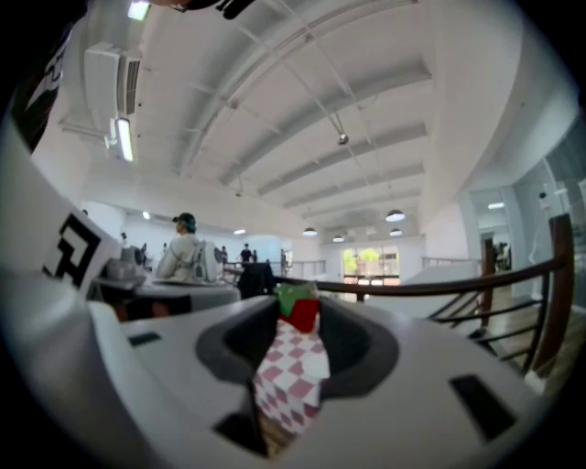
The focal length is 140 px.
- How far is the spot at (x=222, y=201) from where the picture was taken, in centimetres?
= 437
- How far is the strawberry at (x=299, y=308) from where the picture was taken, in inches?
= 4
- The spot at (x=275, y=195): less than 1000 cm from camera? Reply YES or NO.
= YES
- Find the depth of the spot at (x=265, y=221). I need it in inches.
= 217
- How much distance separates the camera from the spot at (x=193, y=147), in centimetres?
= 229
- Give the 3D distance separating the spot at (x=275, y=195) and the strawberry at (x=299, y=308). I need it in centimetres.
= 583
